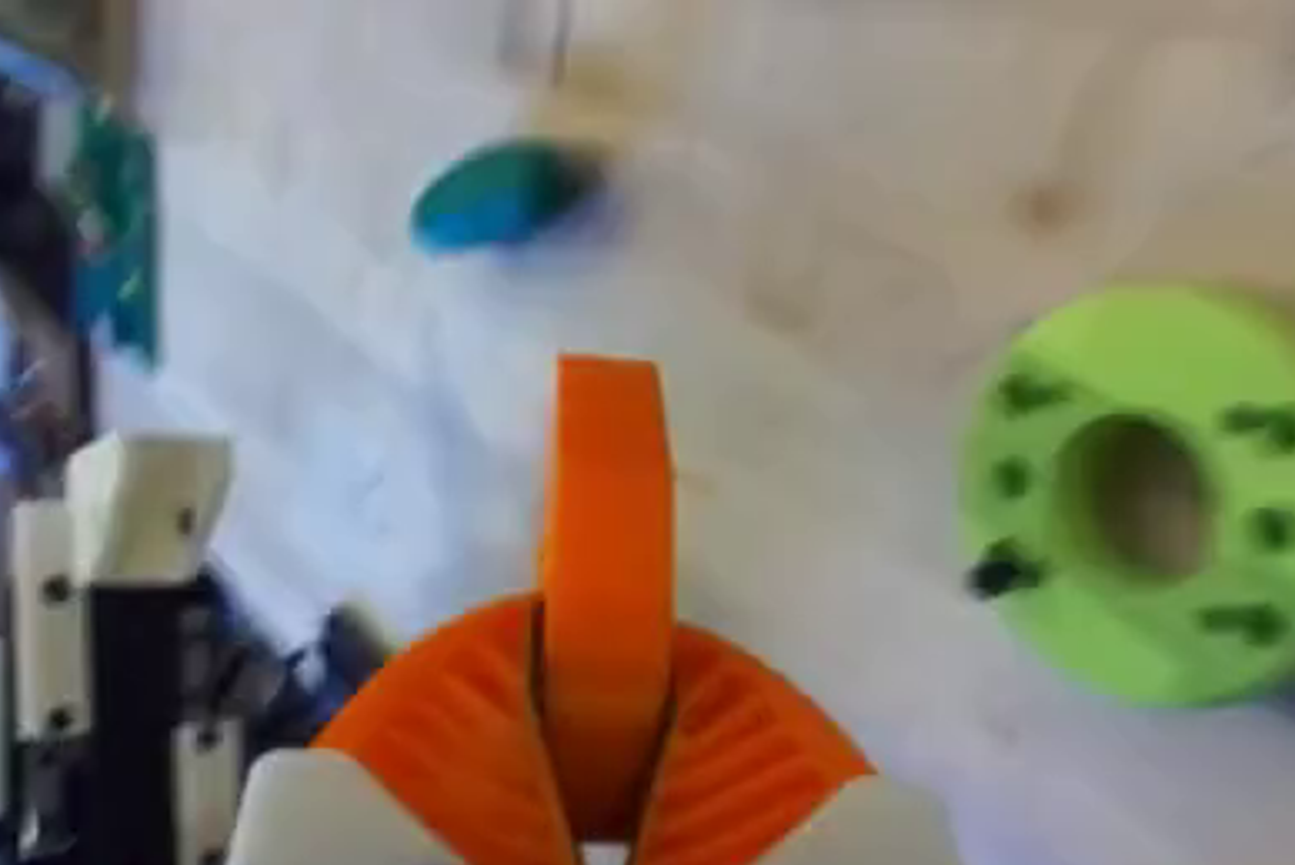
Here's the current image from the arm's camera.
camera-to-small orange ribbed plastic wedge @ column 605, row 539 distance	160 mm
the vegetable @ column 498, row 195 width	34 mm
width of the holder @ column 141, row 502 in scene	46 mm
